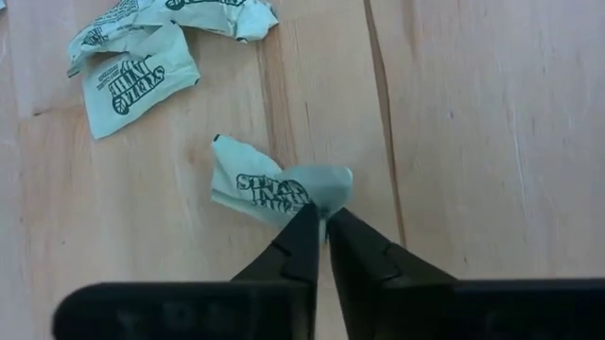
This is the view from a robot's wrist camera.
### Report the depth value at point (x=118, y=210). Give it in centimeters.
13.7 cm

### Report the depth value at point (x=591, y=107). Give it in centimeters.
9.4 cm

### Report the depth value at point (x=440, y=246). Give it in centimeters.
10.4 cm

